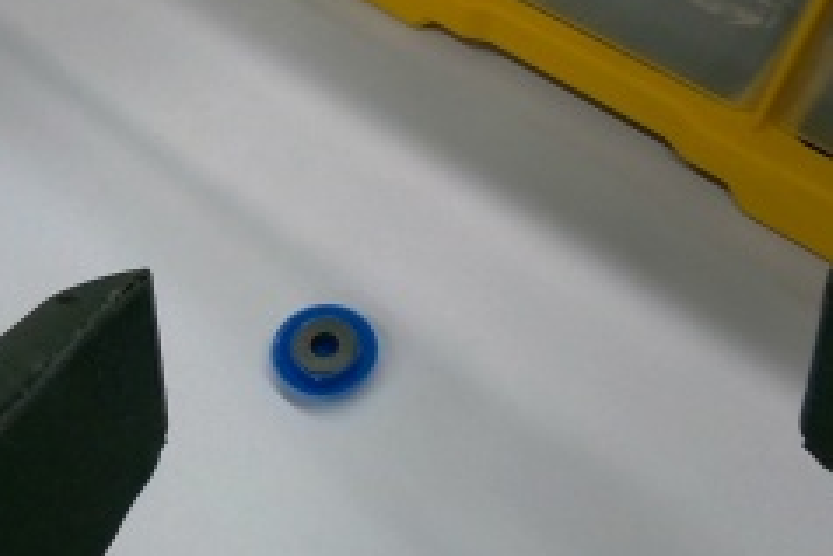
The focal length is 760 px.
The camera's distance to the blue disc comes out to 8.2 inches.
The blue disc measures 1.1 inches across.
